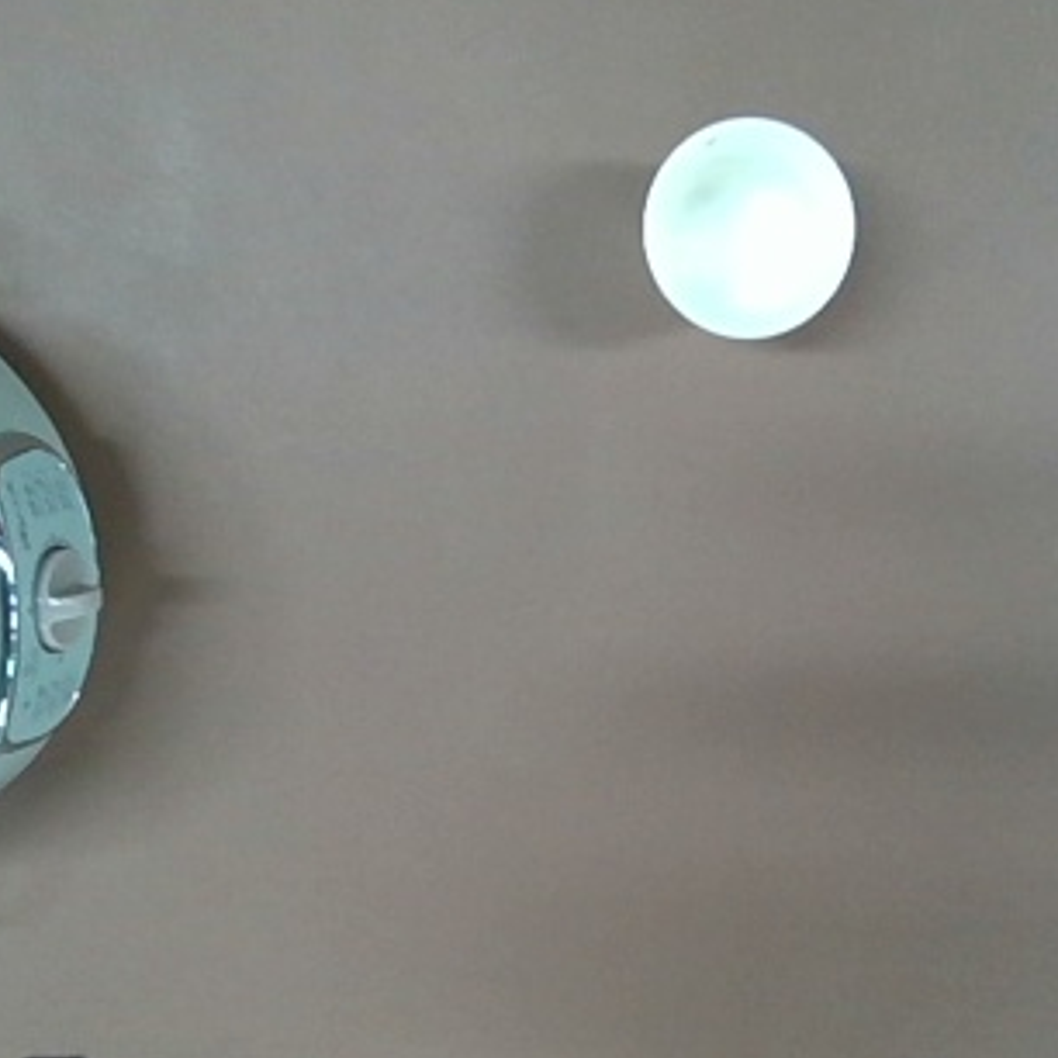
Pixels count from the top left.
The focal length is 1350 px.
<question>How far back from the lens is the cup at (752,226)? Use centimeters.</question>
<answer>approx. 54.1cm</answer>
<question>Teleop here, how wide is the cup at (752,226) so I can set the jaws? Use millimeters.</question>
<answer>approx. 79mm</answer>
